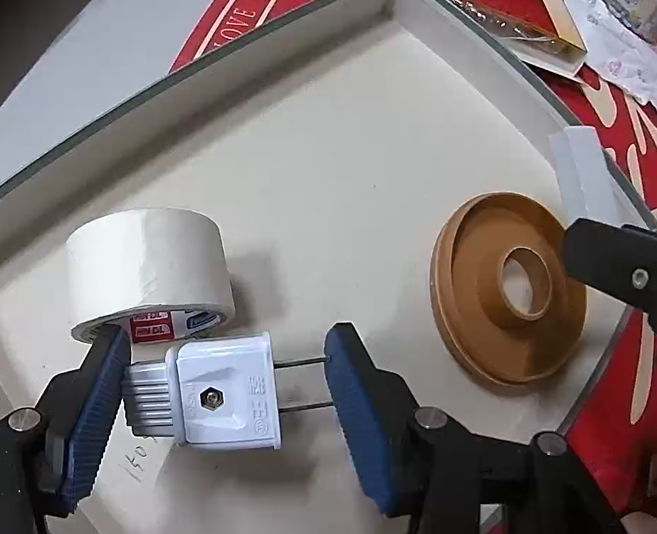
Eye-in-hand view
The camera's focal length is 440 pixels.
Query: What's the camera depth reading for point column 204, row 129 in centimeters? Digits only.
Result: 18
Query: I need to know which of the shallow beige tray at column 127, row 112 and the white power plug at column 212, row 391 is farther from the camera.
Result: shallow beige tray
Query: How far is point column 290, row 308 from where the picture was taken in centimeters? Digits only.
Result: 16
